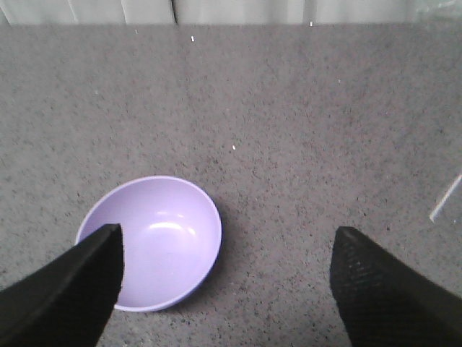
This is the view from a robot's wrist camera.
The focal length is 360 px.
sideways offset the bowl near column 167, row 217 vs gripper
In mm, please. Close to 65mm left.
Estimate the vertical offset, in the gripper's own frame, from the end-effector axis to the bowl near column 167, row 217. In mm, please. Shift 123mm down.
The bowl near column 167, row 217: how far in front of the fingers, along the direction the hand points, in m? Approximately 0.237m.
